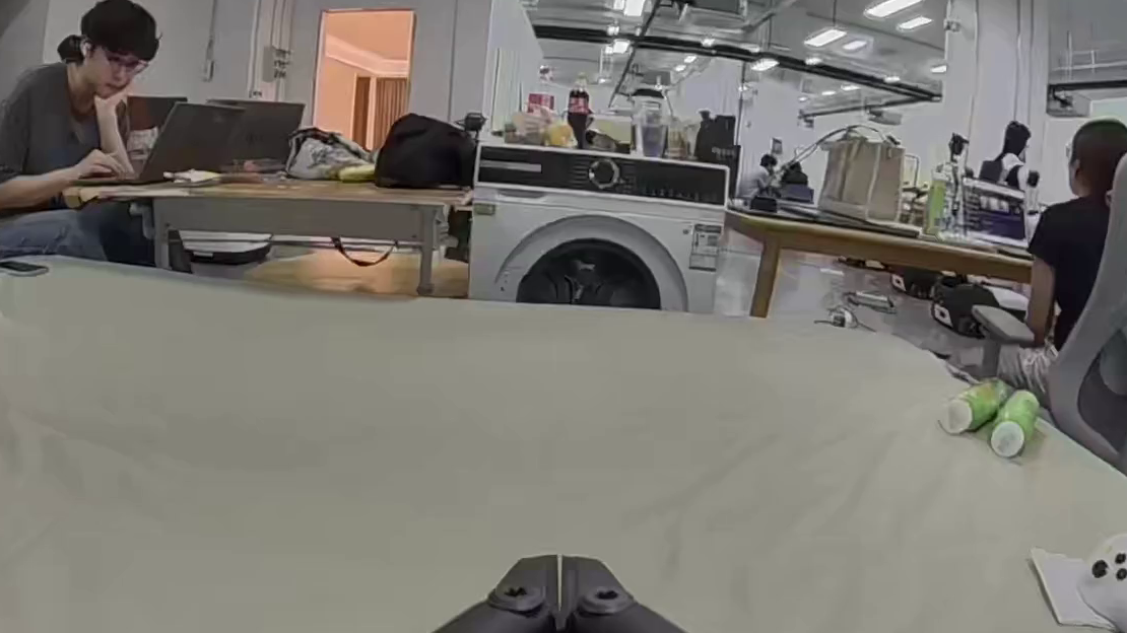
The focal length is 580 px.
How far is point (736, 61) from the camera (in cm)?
733.6
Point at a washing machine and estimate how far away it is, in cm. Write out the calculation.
Pixel: (573, 226)
Endpoints: (472, 220), (721, 235)
Size in pixels = √((721 - 472)² + (235 - 220)²) = 249 px
Physical size ≈ 57.8 cm
Depth = focal length × physical size / size in pixels = 580 × 57.8 / 249 = 134.6 cm
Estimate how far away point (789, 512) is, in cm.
41.4
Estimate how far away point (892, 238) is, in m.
1.247
